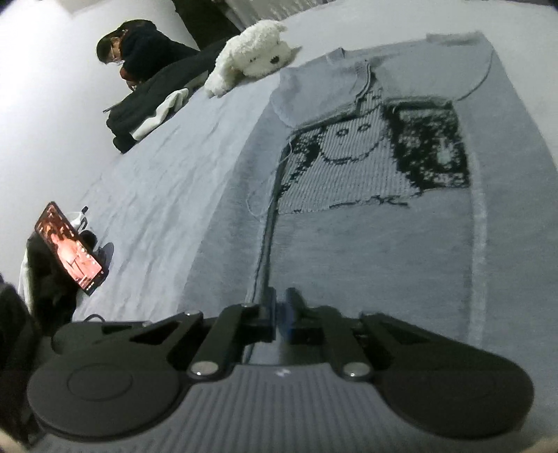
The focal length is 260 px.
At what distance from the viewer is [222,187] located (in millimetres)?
280

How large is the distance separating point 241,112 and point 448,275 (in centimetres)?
38.6

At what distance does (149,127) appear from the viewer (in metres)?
0.75

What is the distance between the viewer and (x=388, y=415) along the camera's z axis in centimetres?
4.1

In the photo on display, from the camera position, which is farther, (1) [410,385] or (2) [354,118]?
(2) [354,118]

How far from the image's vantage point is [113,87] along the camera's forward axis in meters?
1.30

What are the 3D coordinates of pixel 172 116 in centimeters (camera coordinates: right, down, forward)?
(-34.7, -36.0, 71.0)

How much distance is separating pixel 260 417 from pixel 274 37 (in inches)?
22.64

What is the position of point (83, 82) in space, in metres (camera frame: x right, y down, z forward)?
(-1.335, -0.997, 1.127)

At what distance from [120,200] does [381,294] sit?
56.5cm

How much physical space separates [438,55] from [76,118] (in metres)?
1.87

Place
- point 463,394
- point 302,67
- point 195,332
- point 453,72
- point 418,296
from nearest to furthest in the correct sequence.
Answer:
point 463,394 < point 195,332 < point 418,296 < point 453,72 < point 302,67

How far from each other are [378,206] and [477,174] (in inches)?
2.92

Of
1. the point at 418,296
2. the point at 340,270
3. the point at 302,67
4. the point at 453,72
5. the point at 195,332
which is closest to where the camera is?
the point at 195,332

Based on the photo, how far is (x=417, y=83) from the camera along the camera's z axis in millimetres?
212

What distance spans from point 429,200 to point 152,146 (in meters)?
0.68

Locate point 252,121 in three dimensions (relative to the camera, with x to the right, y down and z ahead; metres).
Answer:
(-0.042, -0.154, 0.342)

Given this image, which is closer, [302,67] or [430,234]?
[430,234]

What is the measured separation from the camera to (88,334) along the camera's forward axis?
0.15 m

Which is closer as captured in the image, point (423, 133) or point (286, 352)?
point (286, 352)

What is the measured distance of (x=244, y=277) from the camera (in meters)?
0.18

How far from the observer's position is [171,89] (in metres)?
0.75

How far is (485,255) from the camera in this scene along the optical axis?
0.10 metres
